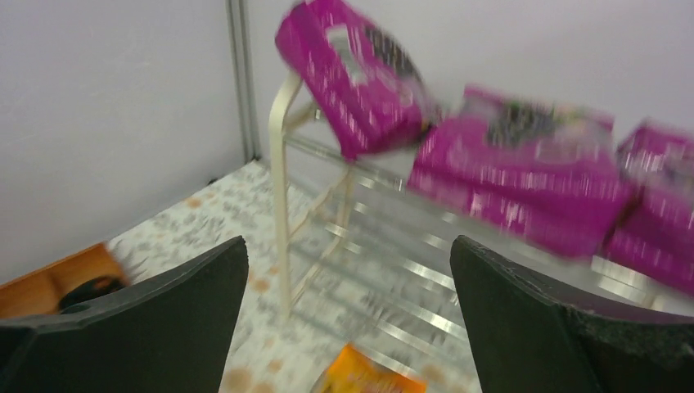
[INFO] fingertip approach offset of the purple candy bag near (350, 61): 0.17 metres
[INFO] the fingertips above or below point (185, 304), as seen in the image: above
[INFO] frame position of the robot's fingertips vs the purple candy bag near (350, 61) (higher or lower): lower
